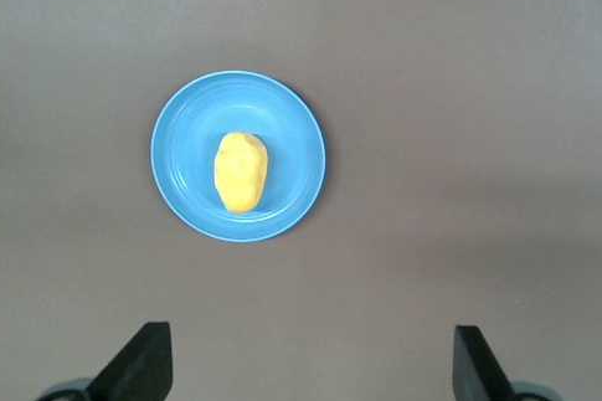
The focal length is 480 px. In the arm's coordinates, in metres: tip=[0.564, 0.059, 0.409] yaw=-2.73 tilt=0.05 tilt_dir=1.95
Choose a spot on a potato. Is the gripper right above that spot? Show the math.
Potato: pixel (242, 171)
Where the gripper would land: (337, 153)
Gap right in the image ≈ -0.101 m
Gap up in the image ≈ -0.012 m
Image right, in the arm's axes = (cos(yaw), sin(yaw)) = (cos(-2.73), sin(-2.73)) = (-0.916, -0.400)
Image up, in the arm's axes = (-sin(yaw), cos(yaw)) = (0.400, -0.916)
Move = gap right × image right + gap up × image up = -0.101 × (-0.916, -0.400) + (-0.012) × (0.400, -0.916) = (0.088, 0.051) m
Goal = tip + move = (0.564, 0.059) + (0.088, 0.051) = (0.652, 0.110) m
Distance to move = √(0.088² + 0.051²) = 0.102 m
Lined up (within 0.02 m)? 0.102 ≥ 0.02, so no
